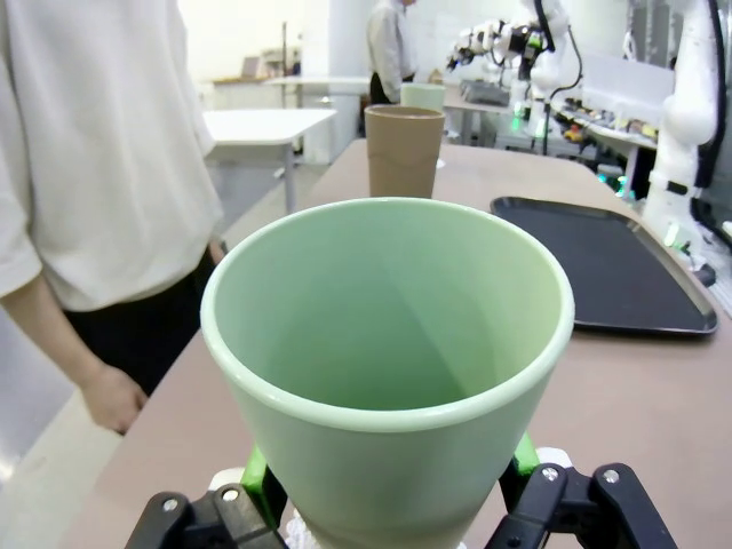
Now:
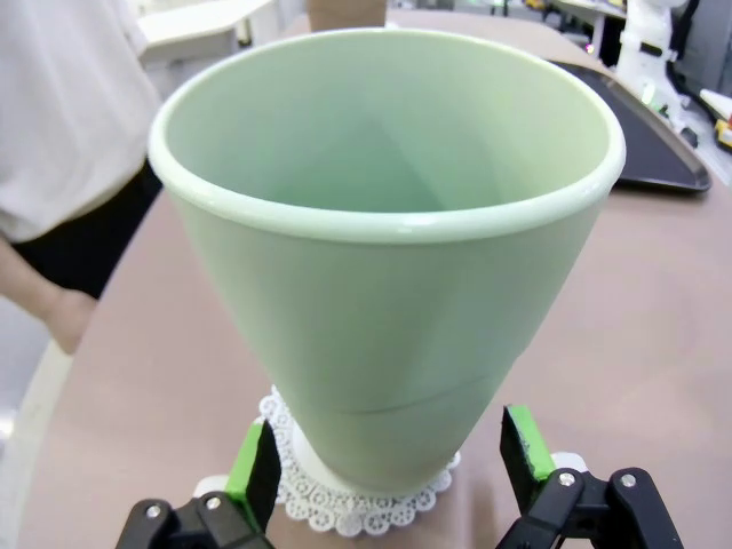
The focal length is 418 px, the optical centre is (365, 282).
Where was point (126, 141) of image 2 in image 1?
[186, 240]
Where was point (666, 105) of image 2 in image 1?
[688, 242]
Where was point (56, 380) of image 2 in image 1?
[67, 439]
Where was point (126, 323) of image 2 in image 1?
[181, 414]
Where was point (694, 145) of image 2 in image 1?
[711, 282]
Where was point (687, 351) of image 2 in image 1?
[675, 482]
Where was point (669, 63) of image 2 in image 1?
[694, 199]
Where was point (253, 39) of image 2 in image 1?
[303, 147]
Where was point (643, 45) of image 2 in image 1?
[670, 183]
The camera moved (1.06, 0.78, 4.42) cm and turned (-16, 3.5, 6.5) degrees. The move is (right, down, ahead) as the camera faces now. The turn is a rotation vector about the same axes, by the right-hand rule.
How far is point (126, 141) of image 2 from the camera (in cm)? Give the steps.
Match in image 1: (186, 240)
Lens distortion: too large to triangulate
Estimated depth ≈ 46.2 cm
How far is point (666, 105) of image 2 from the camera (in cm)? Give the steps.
Match in image 1: (688, 242)
Lens distortion: too large to triangulate
Estimated depth ≈ 70.6 cm
